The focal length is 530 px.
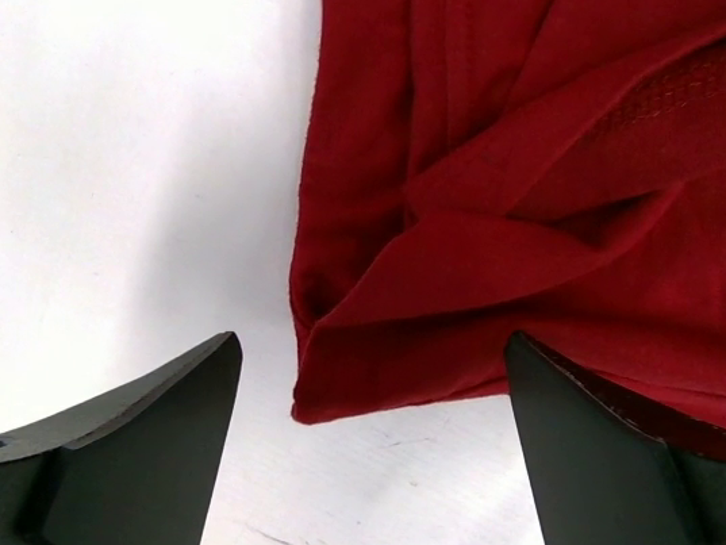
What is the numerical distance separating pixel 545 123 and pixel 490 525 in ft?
0.543

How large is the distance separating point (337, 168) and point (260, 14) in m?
0.053

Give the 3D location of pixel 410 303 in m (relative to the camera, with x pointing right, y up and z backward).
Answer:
(0.014, -0.009, -0.153)

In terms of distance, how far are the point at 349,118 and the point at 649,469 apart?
0.408 ft

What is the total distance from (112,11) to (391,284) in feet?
0.428

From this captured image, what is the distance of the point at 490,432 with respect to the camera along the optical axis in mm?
199

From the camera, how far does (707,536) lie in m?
0.058

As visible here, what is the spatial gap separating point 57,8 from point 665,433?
21.4 cm

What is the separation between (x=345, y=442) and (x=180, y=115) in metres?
0.140

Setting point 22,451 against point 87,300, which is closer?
point 22,451

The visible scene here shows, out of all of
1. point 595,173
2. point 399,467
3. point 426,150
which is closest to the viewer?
point 595,173

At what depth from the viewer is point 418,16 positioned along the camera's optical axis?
0.143 meters

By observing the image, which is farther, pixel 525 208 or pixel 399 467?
pixel 399 467

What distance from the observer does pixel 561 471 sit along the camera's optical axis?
0.345ft

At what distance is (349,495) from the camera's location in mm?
227

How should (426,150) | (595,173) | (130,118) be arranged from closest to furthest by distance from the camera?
(595,173), (426,150), (130,118)

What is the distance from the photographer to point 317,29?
0.164m

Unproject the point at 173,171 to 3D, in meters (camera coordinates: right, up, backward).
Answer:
(-0.068, 0.036, -0.193)

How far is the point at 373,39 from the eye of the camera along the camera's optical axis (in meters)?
0.150

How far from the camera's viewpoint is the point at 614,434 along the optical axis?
0.267 feet

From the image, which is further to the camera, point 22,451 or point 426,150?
point 426,150

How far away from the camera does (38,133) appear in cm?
20.1

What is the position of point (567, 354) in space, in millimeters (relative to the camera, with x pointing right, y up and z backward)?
(60, -24, -153)
